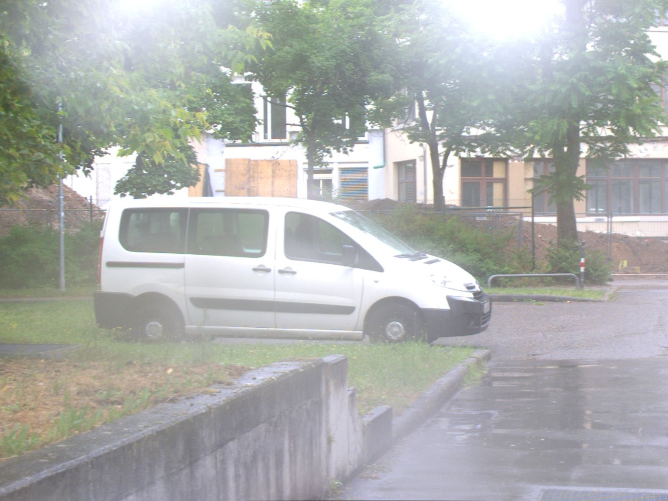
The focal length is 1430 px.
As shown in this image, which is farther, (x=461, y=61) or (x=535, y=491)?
(x=461, y=61)

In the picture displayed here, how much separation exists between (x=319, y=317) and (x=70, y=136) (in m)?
6.68

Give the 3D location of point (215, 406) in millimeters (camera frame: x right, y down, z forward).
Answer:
(-518, 675, 6267)

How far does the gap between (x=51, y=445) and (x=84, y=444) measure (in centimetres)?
18

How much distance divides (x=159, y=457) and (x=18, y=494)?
34.2 inches

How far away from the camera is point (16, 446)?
492cm

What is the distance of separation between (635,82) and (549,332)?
1290 cm

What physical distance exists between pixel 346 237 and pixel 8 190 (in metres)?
8.10

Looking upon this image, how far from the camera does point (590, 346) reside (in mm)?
17703

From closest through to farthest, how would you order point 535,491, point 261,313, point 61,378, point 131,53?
point 61,378 < point 535,491 < point 131,53 < point 261,313

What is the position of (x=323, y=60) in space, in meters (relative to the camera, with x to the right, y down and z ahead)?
(-0.23, -4.20, 31.88)

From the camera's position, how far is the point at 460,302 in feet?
54.7

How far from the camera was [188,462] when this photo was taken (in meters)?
5.60

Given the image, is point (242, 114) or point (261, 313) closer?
point (261, 313)

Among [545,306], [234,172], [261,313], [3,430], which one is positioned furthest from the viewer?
[234,172]

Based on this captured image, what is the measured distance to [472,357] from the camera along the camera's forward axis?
15137 mm

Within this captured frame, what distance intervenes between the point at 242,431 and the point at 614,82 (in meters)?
26.0

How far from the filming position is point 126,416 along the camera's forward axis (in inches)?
233

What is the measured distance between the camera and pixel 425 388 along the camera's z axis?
1259 centimetres

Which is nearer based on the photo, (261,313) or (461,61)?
(261,313)

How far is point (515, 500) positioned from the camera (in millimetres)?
8171

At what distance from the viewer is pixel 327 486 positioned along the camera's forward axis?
7868 mm

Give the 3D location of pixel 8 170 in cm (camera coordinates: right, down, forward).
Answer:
(-206, -50, 912)
